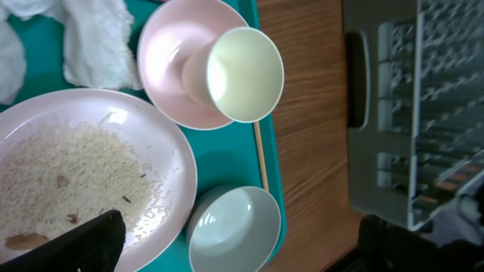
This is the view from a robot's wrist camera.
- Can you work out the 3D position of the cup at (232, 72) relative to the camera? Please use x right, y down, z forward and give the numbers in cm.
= (-1.2, -7.1, 27.3)
